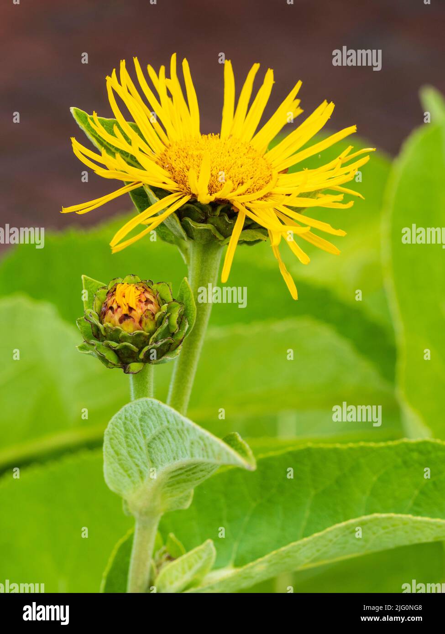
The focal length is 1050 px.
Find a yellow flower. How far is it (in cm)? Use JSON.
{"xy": [222, 160], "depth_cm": 26.1}
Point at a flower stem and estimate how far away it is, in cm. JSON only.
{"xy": [195, 339], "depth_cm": 27.1}
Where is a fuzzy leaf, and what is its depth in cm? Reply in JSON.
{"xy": [160, 457], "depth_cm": 26.5}
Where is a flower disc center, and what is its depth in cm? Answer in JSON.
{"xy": [222, 163], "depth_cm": 26.0}
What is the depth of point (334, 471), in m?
0.321
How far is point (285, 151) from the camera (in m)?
0.271
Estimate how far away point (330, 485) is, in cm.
31.7
